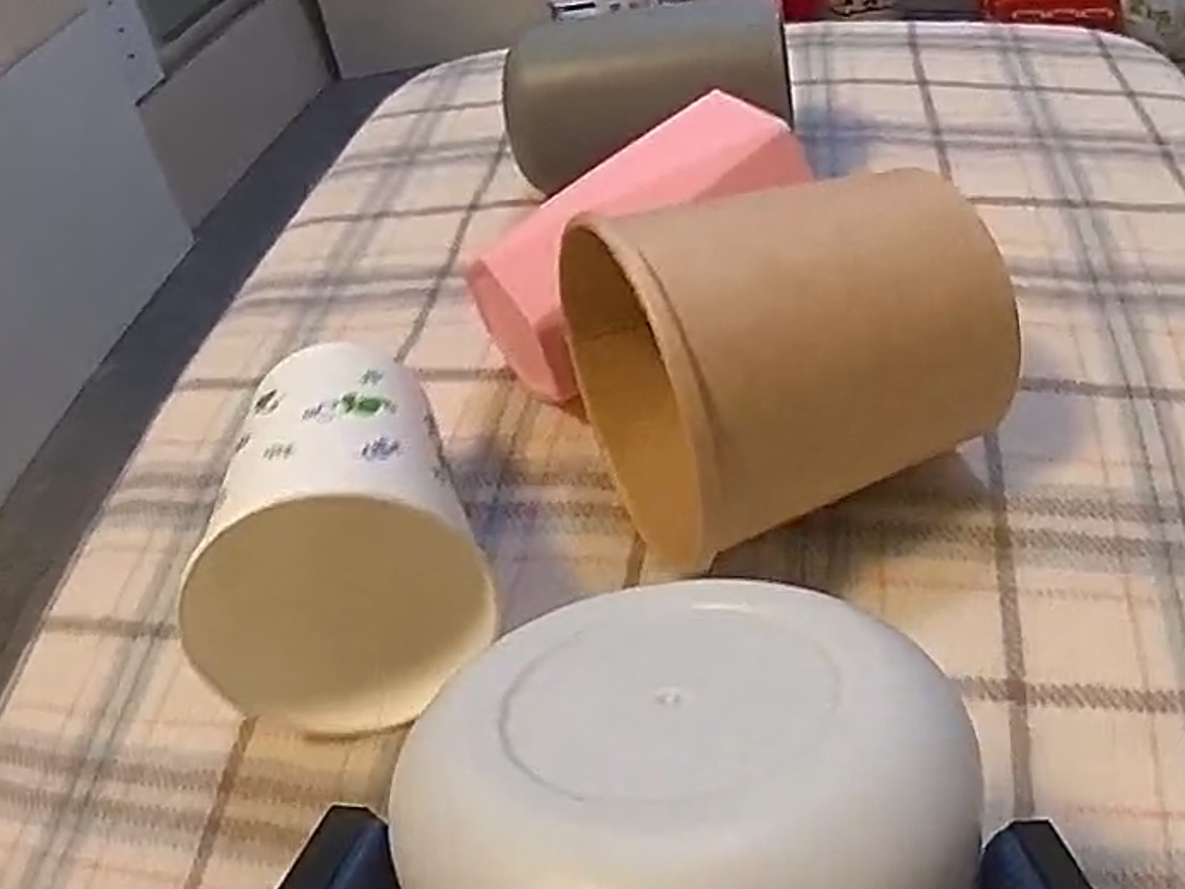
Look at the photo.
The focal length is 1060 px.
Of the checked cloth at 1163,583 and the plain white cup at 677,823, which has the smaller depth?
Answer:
the plain white cup
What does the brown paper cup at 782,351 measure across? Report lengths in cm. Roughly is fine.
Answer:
7 centimeters
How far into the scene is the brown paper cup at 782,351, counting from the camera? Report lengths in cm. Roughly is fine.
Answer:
21 centimeters
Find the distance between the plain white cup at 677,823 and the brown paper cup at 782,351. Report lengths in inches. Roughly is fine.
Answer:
5 inches
